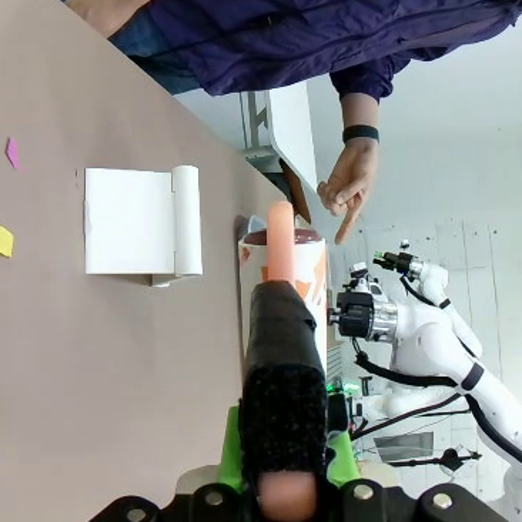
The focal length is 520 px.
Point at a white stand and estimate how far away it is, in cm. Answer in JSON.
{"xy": [141, 216], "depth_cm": 48.6}
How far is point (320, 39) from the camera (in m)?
0.710
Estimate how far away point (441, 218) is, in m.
3.713
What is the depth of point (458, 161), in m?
3.696
